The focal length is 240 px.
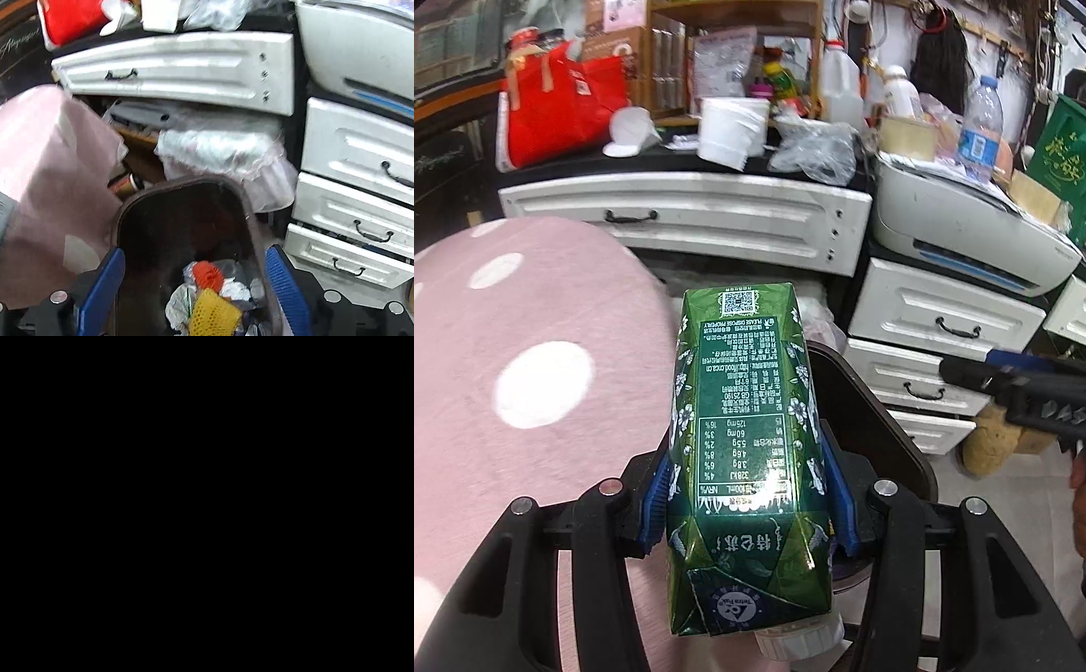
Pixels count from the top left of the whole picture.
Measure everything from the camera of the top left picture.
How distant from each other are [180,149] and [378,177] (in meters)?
0.461

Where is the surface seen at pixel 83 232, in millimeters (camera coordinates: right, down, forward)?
(-159, 81, 273)

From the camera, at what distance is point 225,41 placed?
0.353 m

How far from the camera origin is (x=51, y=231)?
0.208m

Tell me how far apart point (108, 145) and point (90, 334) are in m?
0.402

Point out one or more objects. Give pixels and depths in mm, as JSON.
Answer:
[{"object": "dark brown bin", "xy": [133, 217], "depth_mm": 380}]

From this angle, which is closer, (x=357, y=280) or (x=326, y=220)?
(x=326, y=220)

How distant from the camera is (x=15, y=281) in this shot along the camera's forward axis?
0.153m

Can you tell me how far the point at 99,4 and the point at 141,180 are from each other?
31.12 inches

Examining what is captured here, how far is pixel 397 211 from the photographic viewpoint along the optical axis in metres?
0.381

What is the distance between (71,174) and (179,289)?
0.342 meters

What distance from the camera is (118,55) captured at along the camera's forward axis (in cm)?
49.1

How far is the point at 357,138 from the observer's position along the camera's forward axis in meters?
0.361

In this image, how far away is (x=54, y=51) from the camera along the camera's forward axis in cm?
62.9

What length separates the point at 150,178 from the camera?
1026 mm

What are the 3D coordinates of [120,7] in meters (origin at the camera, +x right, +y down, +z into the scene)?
(-0.194, -0.378, 0.440)

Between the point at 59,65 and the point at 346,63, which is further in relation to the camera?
the point at 59,65

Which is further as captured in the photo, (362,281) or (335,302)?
(362,281)
